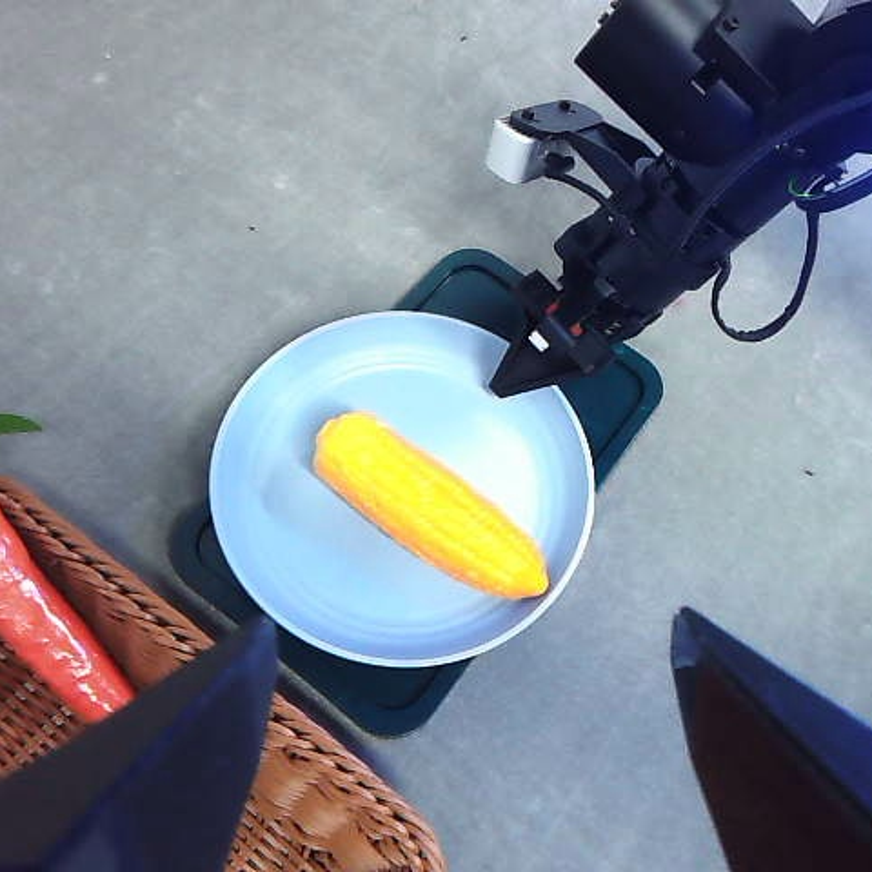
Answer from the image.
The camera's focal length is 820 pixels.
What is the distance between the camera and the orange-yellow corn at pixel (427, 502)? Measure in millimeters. 409 millimeters
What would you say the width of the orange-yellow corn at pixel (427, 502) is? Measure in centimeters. 4.5 centimeters
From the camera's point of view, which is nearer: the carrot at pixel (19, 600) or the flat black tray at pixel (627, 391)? the carrot
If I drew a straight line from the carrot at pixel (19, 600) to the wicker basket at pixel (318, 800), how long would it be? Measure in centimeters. 15.5 centimeters
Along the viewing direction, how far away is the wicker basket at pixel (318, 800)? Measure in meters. 0.356 meters
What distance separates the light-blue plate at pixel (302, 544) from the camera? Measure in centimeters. 44.2 centimeters
